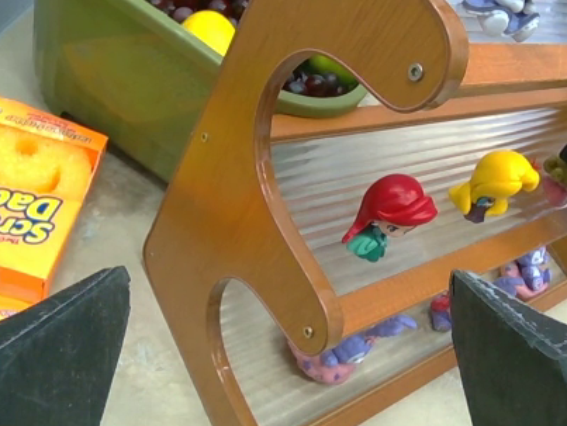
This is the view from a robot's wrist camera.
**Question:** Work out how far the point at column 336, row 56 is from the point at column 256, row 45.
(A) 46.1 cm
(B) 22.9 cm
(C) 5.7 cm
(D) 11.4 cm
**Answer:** C

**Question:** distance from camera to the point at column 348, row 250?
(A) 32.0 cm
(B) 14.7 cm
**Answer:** A

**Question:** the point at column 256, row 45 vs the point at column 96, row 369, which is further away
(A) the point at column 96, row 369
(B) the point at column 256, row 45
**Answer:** B

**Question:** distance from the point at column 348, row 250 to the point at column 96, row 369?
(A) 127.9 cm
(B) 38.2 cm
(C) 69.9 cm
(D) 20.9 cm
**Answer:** D

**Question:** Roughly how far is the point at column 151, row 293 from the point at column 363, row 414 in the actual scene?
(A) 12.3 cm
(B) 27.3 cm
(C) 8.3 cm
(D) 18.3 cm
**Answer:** D

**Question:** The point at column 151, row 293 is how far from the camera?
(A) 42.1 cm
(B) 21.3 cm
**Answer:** A

